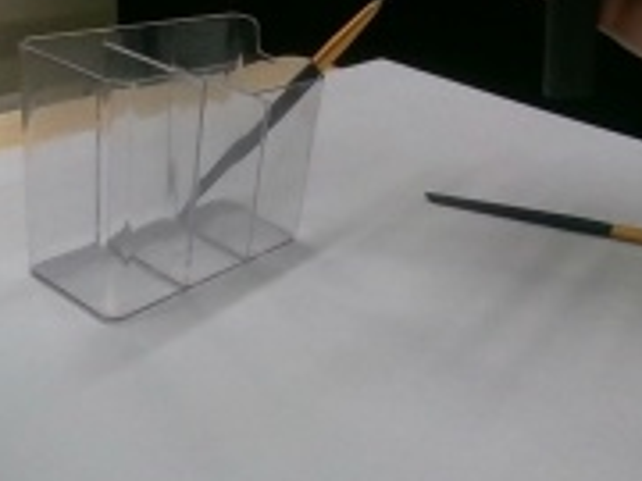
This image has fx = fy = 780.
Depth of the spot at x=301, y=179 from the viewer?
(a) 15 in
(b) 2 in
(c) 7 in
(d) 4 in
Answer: a
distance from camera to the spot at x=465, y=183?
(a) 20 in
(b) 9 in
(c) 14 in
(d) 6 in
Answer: a
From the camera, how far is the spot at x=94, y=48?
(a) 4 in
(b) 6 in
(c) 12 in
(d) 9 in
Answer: c
